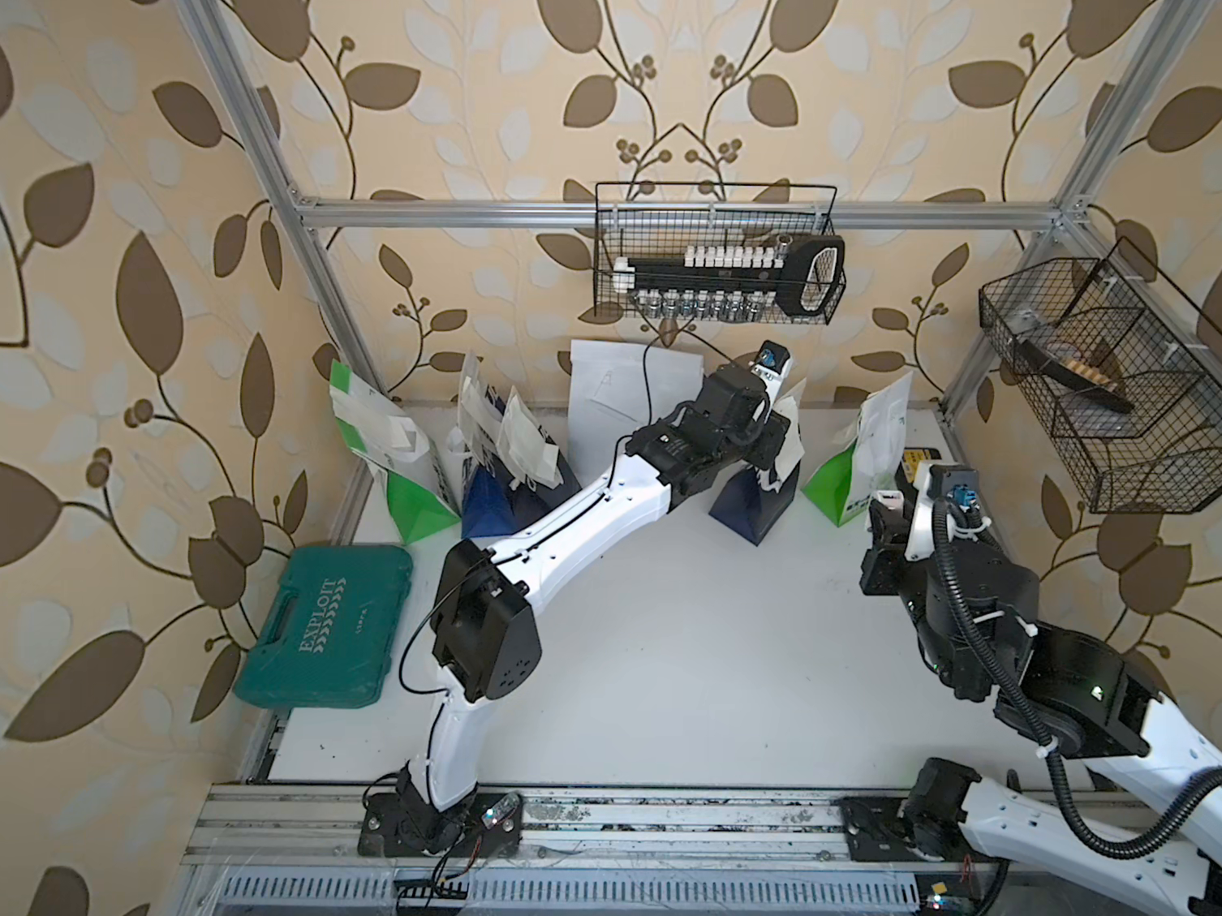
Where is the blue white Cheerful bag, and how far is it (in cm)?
(480, 404), 94.7 cm
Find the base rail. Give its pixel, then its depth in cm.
(578, 847), 74.0 cm
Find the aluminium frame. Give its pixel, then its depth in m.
(1075, 218), 0.898 m
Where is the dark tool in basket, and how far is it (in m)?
(1066, 362), 0.761 m
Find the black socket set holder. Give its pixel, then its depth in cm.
(798, 273), 84.8 cm
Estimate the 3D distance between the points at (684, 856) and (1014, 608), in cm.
54.5
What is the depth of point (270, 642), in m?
0.882
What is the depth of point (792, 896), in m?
0.710
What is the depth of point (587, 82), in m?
0.812
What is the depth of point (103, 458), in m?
0.627
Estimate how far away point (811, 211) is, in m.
0.920
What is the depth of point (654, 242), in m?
0.966
